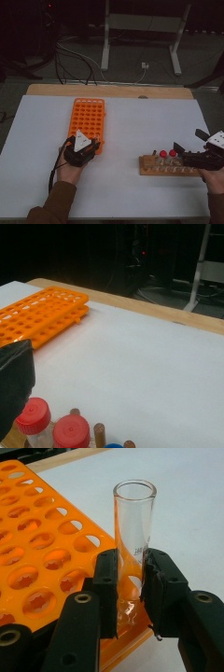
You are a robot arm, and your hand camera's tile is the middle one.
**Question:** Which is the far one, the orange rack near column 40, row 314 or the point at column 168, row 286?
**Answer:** point at column 168, row 286

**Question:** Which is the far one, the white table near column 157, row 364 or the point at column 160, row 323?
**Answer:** point at column 160, row 323

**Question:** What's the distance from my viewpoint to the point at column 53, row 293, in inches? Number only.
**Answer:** 18.6

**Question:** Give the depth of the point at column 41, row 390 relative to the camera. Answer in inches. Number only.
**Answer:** 11.9

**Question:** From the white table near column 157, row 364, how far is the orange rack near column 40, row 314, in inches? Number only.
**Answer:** 9.3

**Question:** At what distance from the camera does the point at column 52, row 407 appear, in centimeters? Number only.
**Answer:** 27.8

